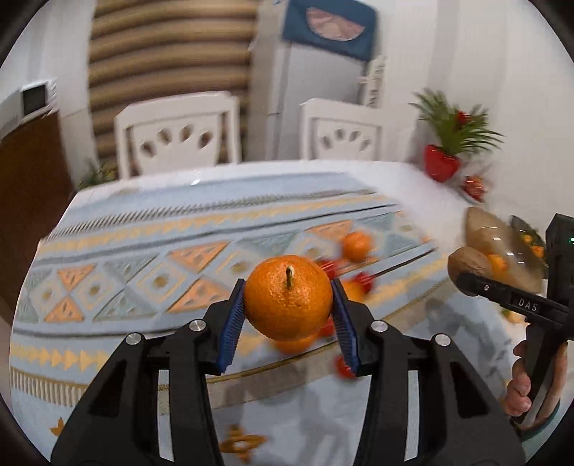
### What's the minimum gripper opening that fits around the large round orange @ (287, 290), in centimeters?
4.2 centimeters or so.

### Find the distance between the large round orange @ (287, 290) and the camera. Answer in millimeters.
Roughly 95 millimeters from the viewpoint.

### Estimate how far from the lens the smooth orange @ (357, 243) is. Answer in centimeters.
Somewhere near 29.0 centimeters.

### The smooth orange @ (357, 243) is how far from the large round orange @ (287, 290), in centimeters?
~21.7 centimeters

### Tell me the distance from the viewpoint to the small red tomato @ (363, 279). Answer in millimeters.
It's about 252 millimeters away.

